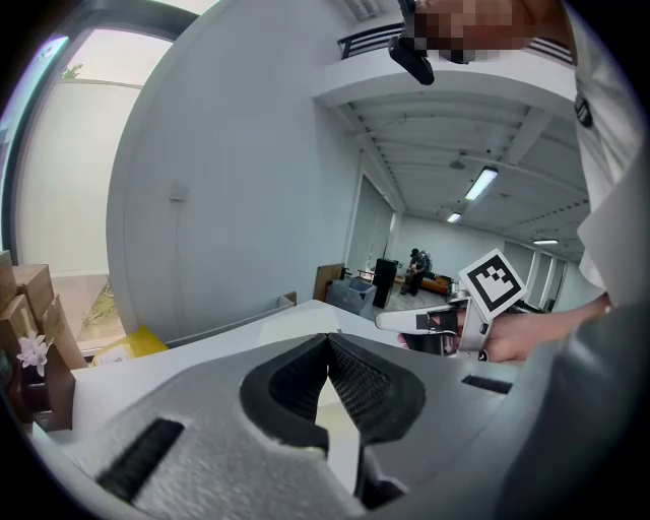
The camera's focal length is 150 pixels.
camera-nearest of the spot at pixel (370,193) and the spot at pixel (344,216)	The spot at pixel (344,216).
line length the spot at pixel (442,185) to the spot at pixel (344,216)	8.5 feet.
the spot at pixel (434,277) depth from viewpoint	15.1 feet.
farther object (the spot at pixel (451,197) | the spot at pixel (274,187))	The spot at pixel (451,197).
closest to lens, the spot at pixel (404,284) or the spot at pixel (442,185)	The spot at pixel (442,185).
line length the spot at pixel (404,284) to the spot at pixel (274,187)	14.9 feet.
